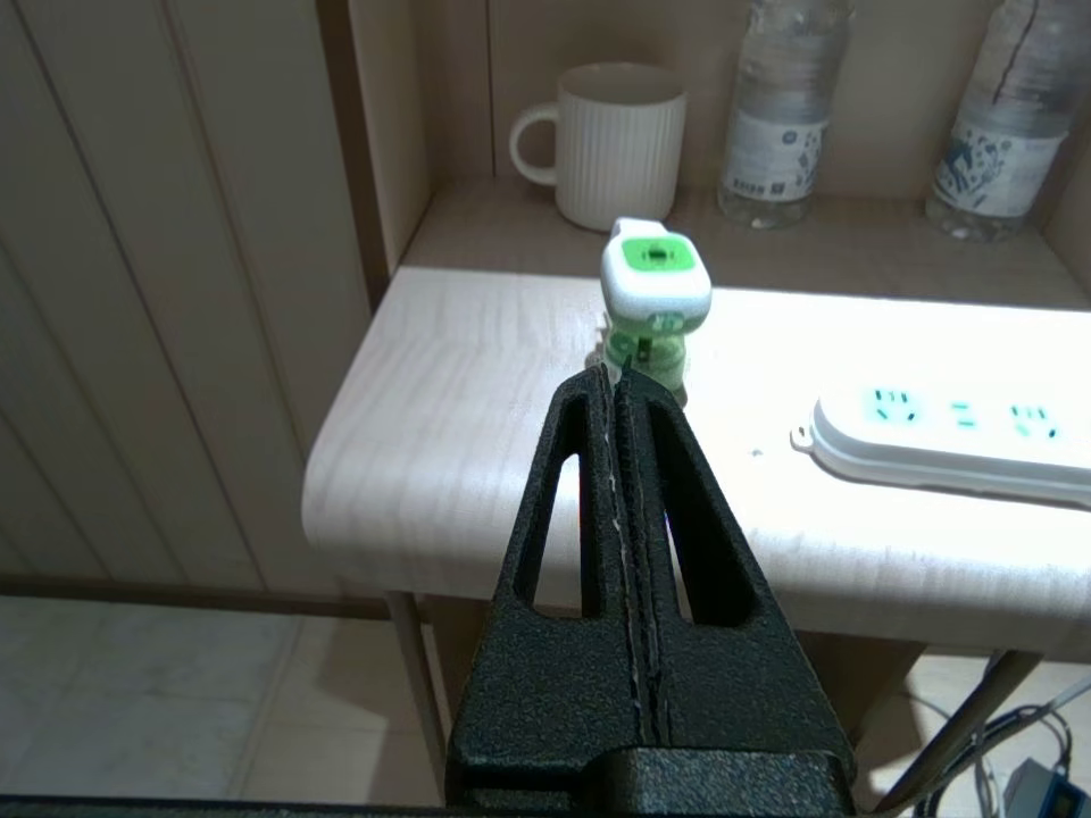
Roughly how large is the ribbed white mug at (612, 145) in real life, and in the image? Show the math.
Real size ≈ 12.1 cm
Opposite edges: (510, 133), (679, 154)
Apparent size = √((679 − 510)² + (154 − 133)²) = 170 px
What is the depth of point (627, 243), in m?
0.37
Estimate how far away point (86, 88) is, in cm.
55.8
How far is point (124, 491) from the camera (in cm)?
92.9
